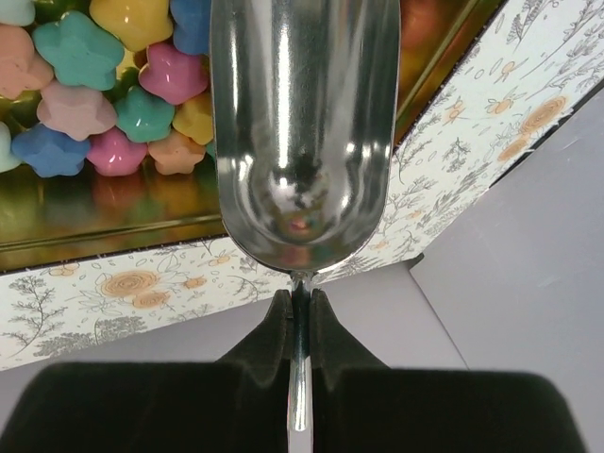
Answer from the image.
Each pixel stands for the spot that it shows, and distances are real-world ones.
direct distance pixel (x=176, y=187)–pixel (x=535, y=57) = 0.218 m
pixel (x=176, y=187) or pixel (x=535, y=57) nearer camera = pixel (x=176, y=187)
line length pixel (x=538, y=29) to pixel (x=226, y=293) = 0.291 m
pixel (x=538, y=29) z-depth = 0.197 m
